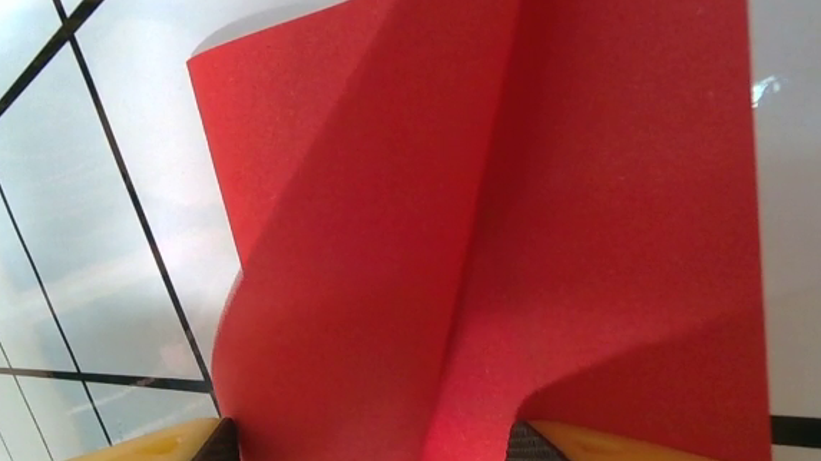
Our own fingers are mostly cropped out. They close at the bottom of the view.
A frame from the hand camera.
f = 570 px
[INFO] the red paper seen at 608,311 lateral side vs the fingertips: Right.
